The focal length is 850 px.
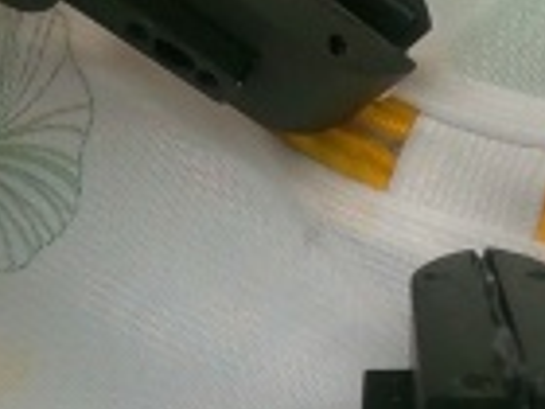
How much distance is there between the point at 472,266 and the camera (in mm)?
97

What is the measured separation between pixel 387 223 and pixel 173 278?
37mm

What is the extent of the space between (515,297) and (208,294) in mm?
65

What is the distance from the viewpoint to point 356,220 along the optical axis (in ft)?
0.43

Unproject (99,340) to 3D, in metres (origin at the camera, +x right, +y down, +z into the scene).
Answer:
(-0.028, 0.023, 0.147)

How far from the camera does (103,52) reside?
155mm

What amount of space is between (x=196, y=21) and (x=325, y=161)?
0.099 feet

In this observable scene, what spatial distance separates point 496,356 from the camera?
0.08 meters

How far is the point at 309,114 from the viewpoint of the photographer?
0.414 ft

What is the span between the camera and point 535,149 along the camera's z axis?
0.394 ft

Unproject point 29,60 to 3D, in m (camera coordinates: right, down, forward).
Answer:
(-0.042, -0.025, 0.162)

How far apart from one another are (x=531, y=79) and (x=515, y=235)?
25 millimetres

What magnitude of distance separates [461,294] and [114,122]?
0.265 feet

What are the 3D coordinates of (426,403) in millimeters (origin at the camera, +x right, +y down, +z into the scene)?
(14, 18, 73)

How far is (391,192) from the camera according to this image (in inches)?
5.10

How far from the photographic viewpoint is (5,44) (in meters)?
0.17

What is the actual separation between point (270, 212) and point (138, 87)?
0.108ft

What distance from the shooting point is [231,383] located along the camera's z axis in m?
0.14

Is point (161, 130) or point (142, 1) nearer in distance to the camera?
point (142, 1)
